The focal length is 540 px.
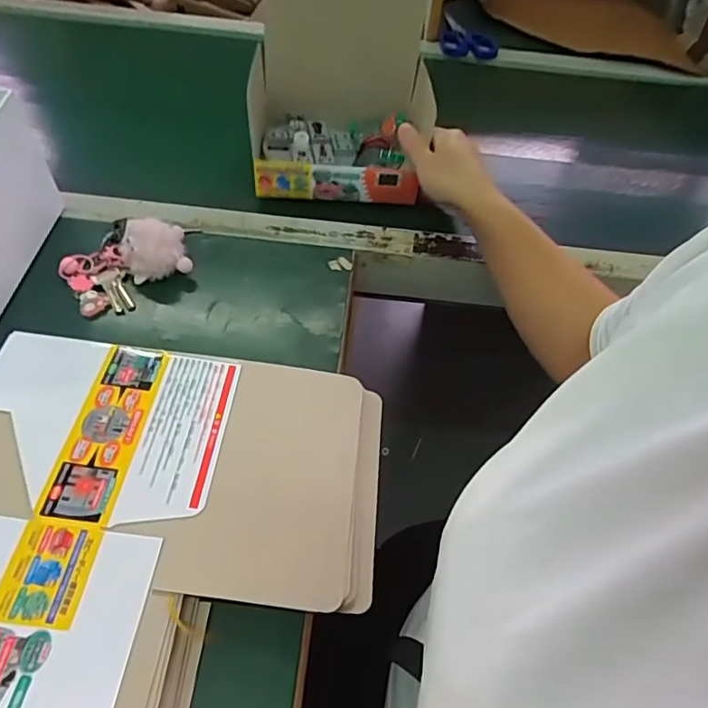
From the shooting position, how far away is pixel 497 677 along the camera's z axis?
0.213 metres

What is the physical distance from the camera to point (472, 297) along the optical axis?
0.568 m

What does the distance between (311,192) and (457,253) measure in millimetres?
166

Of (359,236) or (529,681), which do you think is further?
(359,236)

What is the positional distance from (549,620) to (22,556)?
29.0 centimetres

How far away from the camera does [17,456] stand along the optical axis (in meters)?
0.356

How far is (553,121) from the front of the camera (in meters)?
0.862

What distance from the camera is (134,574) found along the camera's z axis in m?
0.317

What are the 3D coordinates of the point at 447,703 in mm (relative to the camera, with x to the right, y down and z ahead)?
(40, 148, 228)

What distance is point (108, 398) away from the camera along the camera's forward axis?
1.266 ft

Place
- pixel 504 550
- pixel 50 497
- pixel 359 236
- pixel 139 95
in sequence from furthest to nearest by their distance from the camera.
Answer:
pixel 139 95 → pixel 359 236 → pixel 50 497 → pixel 504 550

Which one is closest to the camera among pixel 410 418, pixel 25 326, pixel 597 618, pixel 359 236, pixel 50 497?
pixel 597 618

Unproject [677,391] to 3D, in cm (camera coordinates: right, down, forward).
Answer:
(13.0, 1.5, 21.8)

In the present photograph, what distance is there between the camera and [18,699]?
10.79 inches

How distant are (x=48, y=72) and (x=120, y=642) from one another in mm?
983

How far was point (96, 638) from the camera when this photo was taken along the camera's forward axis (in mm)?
294

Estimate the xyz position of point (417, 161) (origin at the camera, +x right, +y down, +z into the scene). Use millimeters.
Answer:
(62, -189, 536)

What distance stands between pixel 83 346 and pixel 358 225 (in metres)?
0.285

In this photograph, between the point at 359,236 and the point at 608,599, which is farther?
the point at 359,236

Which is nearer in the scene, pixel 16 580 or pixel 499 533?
pixel 499 533

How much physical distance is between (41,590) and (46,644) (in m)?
0.030

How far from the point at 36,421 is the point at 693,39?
3.500 ft

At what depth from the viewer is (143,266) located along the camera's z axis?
1.562 feet
